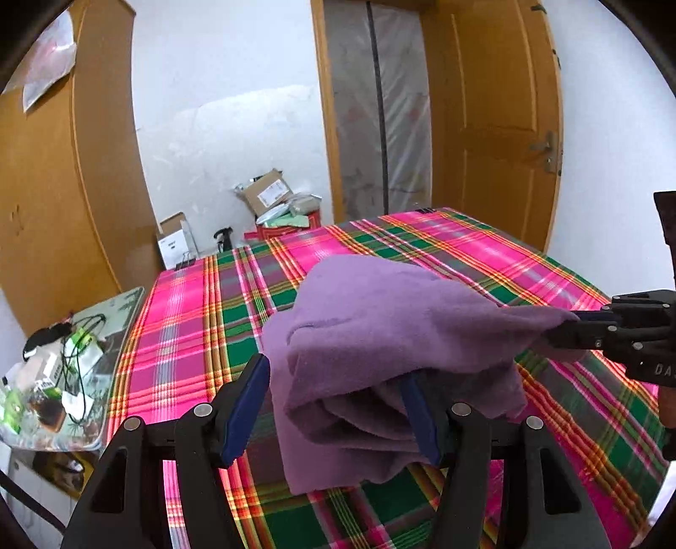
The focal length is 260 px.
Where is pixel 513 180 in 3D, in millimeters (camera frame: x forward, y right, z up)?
(980, 870, 539)

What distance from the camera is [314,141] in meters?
1.163

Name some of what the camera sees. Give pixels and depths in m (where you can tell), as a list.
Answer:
- plaid bed cover (190,316): 0.346 m
- purple knit garment (380,321)
- cluttered side table (50,366)

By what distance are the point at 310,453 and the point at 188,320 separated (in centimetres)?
28.5

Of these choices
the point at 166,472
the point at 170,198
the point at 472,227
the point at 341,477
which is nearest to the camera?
the point at 341,477

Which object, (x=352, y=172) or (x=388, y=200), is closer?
(x=352, y=172)

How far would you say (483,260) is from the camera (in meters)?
0.404

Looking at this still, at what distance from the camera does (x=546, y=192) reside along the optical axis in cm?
80.5

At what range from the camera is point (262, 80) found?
3.004 ft

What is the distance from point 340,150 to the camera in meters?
1.467

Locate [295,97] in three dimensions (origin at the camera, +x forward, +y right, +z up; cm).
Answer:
(101.1, -20.3, 94.5)

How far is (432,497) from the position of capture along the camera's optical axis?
13.6cm

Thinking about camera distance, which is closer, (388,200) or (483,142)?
(483,142)

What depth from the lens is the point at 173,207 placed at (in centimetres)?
110.8

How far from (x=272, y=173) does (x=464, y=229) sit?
0.918 metres

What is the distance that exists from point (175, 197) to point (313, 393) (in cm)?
137.3

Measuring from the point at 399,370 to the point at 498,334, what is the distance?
6.0cm

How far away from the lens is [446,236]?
19.55 inches
